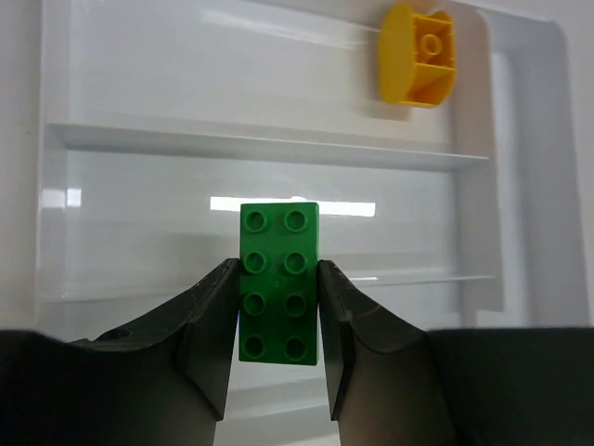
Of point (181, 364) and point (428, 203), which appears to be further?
point (428, 203)

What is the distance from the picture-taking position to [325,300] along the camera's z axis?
119mm

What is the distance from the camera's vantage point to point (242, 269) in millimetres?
141

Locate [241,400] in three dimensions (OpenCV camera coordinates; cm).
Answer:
(-3.3, 10.1, 21.2)

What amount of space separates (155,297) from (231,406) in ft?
0.253

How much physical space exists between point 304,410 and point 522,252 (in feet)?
0.705

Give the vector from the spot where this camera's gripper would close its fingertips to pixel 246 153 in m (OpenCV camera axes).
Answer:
(-0.025, -0.060, 0.066)

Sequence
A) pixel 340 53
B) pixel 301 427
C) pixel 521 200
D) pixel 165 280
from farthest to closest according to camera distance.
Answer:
1. pixel 521 200
2. pixel 340 53
3. pixel 301 427
4. pixel 165 280

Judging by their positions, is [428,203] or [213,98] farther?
[428,203]

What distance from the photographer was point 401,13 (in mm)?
224

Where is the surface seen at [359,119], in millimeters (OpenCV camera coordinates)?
(42, -74, 248)

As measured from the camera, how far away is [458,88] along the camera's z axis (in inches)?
10.49

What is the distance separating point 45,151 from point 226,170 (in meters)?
0.090

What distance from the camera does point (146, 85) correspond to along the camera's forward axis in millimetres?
204

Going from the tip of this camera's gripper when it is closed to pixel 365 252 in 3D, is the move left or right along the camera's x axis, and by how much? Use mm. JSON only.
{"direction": "right", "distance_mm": 50}

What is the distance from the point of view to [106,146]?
19.5 cm

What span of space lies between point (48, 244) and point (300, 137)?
149mm

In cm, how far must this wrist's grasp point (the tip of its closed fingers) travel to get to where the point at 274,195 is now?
8.5

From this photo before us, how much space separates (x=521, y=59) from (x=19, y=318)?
38.7cm

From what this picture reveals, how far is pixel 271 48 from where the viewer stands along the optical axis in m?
0.230

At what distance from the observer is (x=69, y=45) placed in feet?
0.628

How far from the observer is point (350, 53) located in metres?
0.249

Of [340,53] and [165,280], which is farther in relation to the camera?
[340,53]

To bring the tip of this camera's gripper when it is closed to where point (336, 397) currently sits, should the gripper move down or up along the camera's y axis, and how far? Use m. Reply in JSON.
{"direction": "down", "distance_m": 0.027}

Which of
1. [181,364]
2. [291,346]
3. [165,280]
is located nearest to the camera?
[181,364]

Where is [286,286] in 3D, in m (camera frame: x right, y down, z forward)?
(-0.005, 0.022, 0.138)
